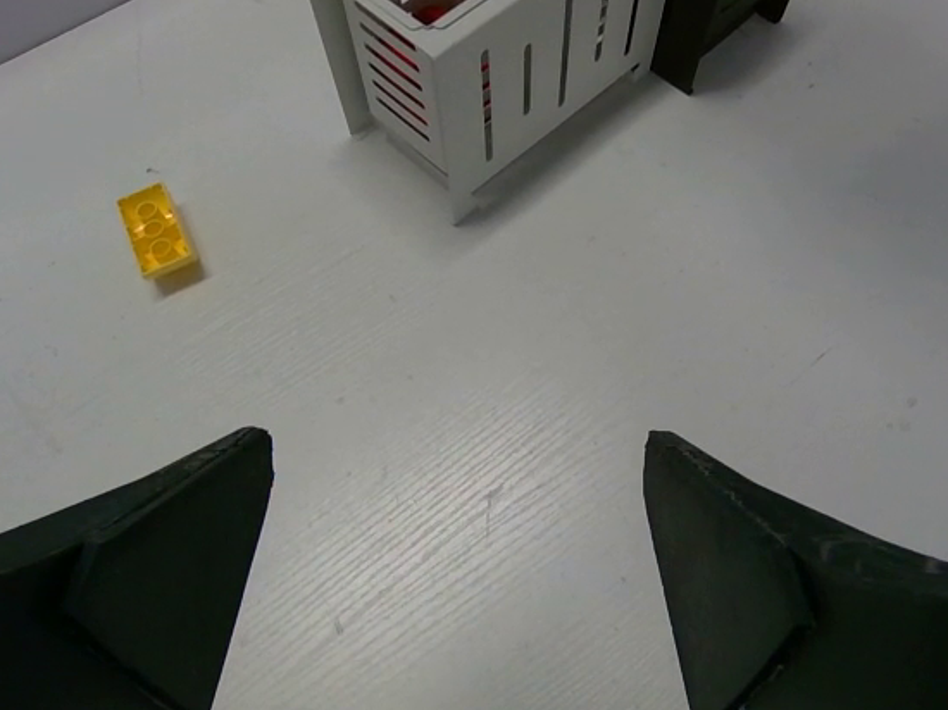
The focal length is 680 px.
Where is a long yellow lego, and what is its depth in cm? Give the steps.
Position in the image: (152, 223)
Endpoints: (130, 242), (179, 221)
Size in pixels = √((179 - 130)² + (242 - 221)²) = 53 px
Real size ≈ 3.2 cm
Depth = focal length × real size / size in pixels = 680 × 3.2 / 53 = 41.1 cm
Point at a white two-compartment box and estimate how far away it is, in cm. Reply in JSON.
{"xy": [466, 50], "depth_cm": 32.6}
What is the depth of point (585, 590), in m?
0.338
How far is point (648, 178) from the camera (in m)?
0.440
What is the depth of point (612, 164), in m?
0.446
